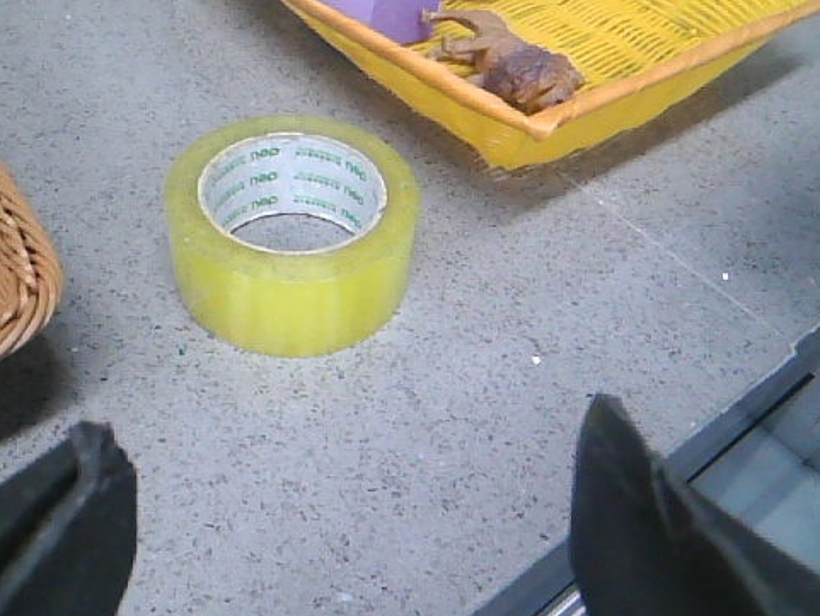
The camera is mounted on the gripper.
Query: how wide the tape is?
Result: 4.0 in
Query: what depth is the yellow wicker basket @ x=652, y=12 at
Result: 22.8 in
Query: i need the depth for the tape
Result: 13.3 in
